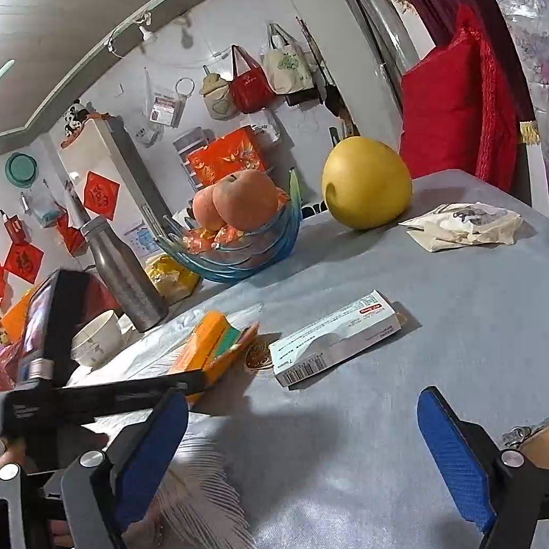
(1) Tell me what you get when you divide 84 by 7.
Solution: Dividing 84 by 7 gives 12.
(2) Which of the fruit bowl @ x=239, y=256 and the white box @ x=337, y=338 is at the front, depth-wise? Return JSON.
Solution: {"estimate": "white box"}
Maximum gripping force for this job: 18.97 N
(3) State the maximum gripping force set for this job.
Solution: The maximum gripping force is 18.97 N.
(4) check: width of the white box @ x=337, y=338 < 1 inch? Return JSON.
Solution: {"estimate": false}
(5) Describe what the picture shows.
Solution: A tilted view of a home table with a bowl of fruit, a large yellow fruit, a carton and other items, with bags hanging on the wall behind and blue-padded gripper jaws in front.
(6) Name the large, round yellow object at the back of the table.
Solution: A pomelo
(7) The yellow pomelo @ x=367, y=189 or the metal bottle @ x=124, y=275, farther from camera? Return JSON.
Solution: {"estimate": "metal bottle"}
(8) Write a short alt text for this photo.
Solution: A gripper reaches over a cloth-covered table holding a small box, fruit and a metal bottle in a cluttered room.
